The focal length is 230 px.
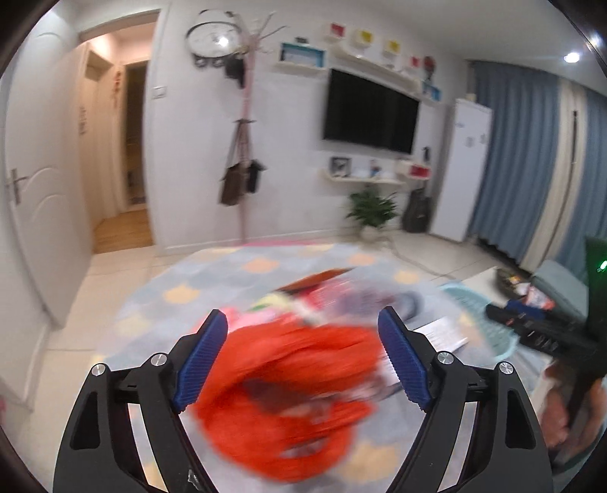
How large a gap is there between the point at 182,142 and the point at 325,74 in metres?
1.201

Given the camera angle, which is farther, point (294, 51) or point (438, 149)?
point (438, 149)

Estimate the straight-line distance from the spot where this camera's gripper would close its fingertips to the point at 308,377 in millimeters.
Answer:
63

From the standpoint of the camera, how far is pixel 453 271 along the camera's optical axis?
1883mm

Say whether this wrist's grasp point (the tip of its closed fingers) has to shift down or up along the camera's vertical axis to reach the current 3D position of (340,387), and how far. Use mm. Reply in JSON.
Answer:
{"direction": "down", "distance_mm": 76}

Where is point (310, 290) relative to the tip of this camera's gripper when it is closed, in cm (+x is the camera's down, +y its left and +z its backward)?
(1.4, -0.9, -16.2)

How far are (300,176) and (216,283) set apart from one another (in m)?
1.622

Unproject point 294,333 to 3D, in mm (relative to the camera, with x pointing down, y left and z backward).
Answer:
(63, 7, -172)

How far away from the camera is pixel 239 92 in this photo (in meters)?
1.310

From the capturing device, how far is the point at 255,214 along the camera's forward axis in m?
1.837

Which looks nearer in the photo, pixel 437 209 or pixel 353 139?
pixel 353 139

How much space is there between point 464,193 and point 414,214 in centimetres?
67.8

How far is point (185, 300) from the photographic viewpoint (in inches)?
12.35

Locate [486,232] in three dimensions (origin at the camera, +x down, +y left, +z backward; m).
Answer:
(-0.240, -2.292, -2.260)

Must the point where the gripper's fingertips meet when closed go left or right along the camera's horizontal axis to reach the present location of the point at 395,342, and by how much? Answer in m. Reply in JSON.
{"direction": "right", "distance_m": 0.040}

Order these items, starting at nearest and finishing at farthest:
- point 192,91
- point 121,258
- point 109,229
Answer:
point 192,91 → point 121,258 → point 109,229

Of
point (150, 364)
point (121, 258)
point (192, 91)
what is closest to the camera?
point (150, 364)

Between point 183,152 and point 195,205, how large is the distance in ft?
1.362

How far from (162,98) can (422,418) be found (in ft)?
6.177

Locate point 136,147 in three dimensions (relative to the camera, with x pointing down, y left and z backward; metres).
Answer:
(-1.412, 2.281, -2.340)

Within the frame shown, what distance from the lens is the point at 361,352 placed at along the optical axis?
175 mm

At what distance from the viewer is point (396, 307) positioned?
271 millimetres

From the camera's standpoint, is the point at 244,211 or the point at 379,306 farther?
the point at 244,211

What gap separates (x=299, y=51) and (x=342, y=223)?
1.601 m

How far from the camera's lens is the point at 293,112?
1.539 m

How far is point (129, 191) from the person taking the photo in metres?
2.579

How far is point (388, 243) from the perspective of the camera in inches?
88.12
